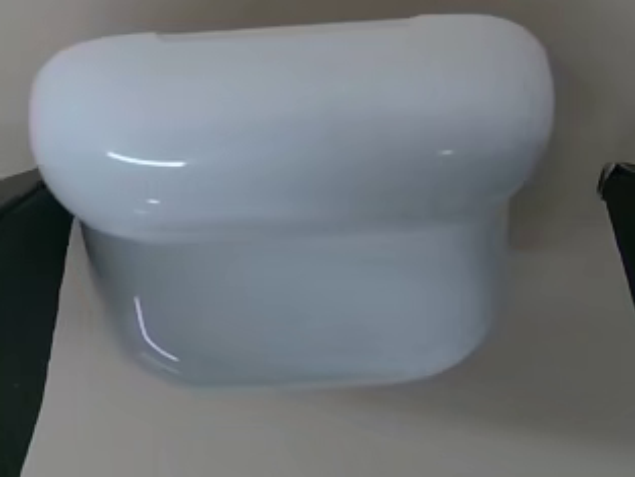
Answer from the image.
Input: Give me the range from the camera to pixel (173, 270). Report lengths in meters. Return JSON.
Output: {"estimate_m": 0.089}
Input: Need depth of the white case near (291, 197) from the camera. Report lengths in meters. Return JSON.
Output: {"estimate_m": 0.076}
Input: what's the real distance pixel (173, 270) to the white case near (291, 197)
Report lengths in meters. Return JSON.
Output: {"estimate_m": 0.021}
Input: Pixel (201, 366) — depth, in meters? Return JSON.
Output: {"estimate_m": 0.095}
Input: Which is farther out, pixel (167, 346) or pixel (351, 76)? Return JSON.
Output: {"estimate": "pixel (167, 346)"}
